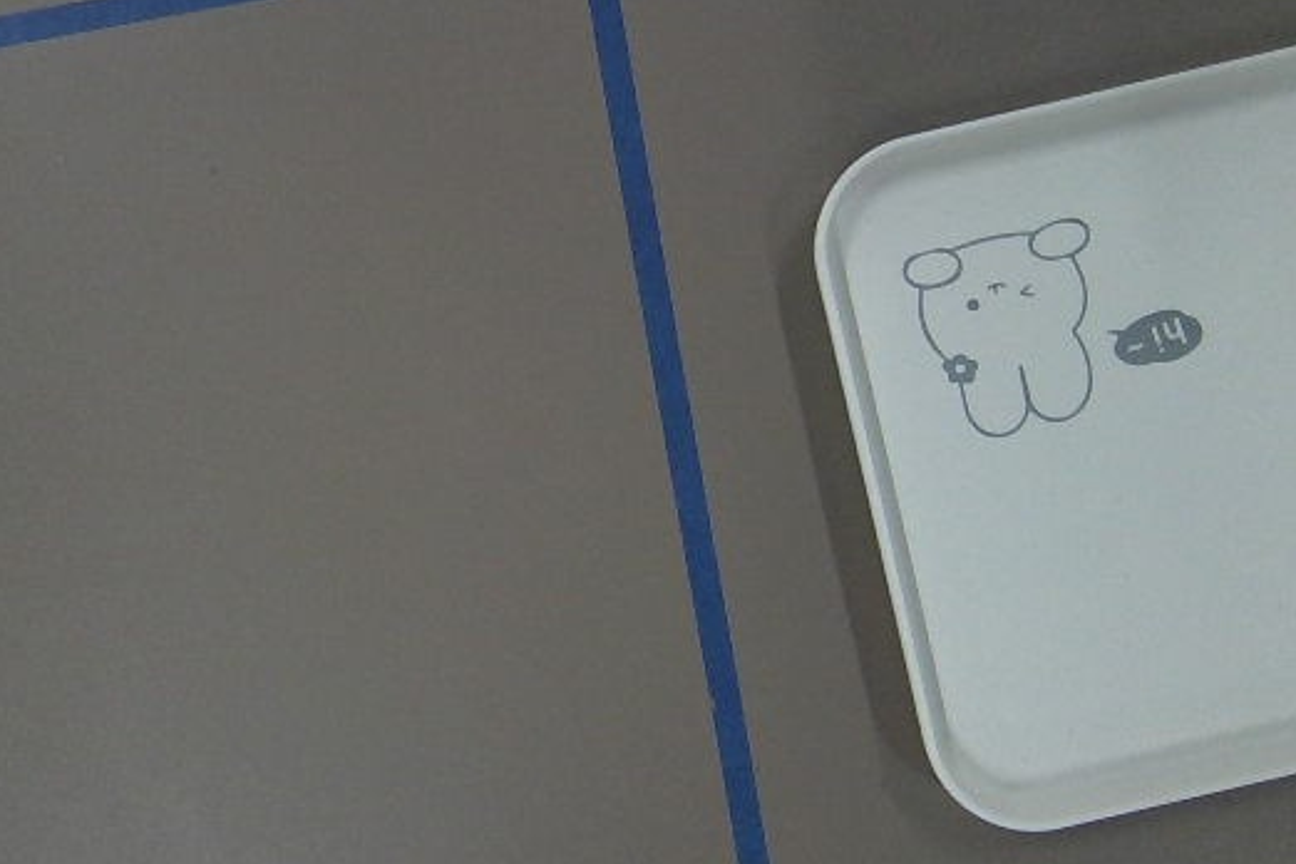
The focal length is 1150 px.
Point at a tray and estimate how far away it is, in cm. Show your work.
Location: (1125, 616)
Edge pixels: (1044, 107), (1202, 796)
Size in the image = √((1202 - 1044)² + (796 - 107)²) = 707 px
Actual size ≈ 22.3 cm
Distance = focal length · actual size / size in the image = 1150 · 22.3 / 707 = 36.3 cm
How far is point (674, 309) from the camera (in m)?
0.367
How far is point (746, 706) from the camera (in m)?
0.369
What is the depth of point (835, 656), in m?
0.368
